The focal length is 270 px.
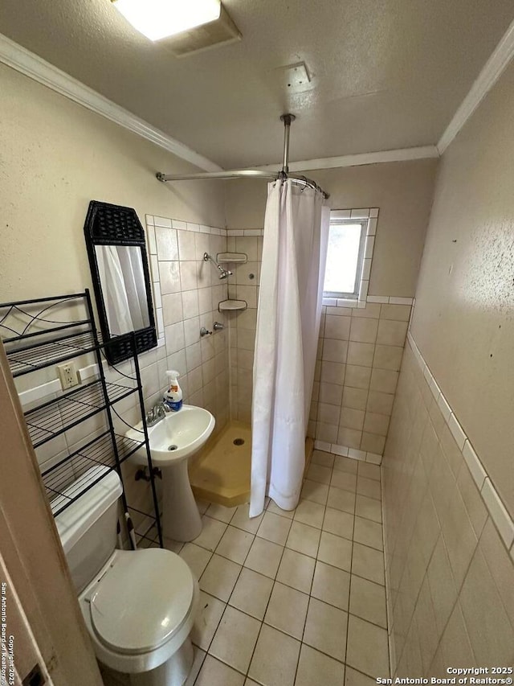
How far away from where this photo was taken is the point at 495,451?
61cm

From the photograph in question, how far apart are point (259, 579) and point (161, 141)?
2413 millimetres

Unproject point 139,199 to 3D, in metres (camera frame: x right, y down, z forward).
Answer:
(-0.61, -0.74, 1.38)

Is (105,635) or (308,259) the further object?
(308,259)

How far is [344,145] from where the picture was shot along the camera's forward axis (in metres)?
1.59

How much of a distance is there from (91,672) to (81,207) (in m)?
1.43

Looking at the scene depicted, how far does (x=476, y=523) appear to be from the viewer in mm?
642

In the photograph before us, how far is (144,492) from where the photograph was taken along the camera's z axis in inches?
62.6

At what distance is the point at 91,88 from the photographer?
1.06m

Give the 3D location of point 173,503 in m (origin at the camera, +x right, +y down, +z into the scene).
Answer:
(-0.49, 0.94, 1.56)

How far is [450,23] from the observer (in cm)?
75

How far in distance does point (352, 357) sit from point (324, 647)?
1.58 metres

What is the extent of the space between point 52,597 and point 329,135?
2011 millimetres

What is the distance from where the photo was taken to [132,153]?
4.31ft

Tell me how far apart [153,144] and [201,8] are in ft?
2.74

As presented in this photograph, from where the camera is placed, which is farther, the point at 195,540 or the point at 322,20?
the point at 195,540

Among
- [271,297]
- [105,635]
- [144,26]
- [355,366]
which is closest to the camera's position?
[144,26]

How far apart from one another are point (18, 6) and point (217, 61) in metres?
0.54

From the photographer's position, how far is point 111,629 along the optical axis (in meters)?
0.91

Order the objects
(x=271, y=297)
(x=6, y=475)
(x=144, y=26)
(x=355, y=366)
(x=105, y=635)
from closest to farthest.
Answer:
1. (x=6, y=475)
2. (x=144, y=26)
3. (x=105, y=635)
4. (x=271, y=297)
5. (x=355, y=366)

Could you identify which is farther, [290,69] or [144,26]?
[290,69]

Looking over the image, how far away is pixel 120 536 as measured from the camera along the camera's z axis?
131 cm

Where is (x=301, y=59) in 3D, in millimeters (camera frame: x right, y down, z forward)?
(152, -964, 902)
